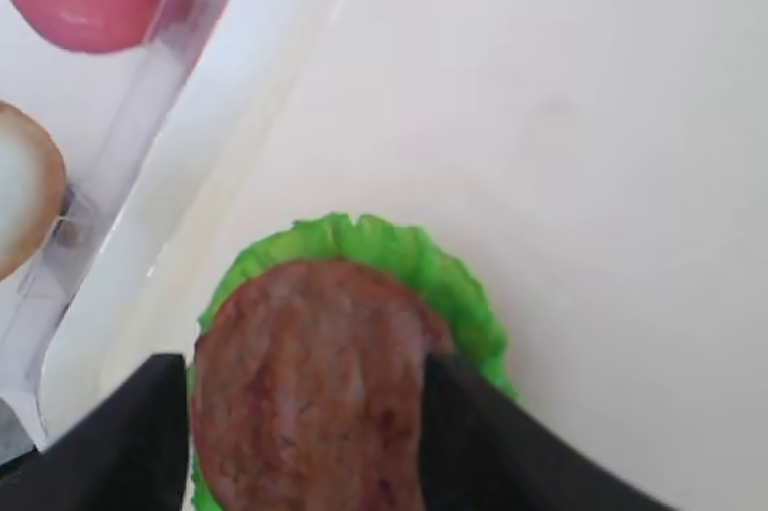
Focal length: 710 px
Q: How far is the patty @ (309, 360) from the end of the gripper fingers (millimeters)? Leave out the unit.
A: 98
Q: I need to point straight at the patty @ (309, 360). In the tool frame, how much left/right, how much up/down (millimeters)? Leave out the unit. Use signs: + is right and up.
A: (2, -36)
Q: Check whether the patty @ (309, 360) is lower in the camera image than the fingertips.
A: no
